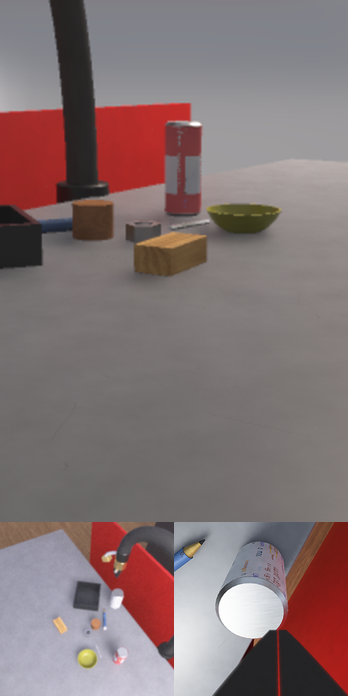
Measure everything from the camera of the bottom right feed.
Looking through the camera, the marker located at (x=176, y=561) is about 0.287 meters away.
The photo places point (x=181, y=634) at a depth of 0.373 meters.
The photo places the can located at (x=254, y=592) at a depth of 0.186 meters.
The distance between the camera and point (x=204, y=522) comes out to 0.277 meters.
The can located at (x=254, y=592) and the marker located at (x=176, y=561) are 0.151 meters apart.
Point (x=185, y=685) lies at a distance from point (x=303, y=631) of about 0.598 meters.
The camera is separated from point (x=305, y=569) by 1.234 meters.
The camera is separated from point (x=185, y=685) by 0.440 meters.
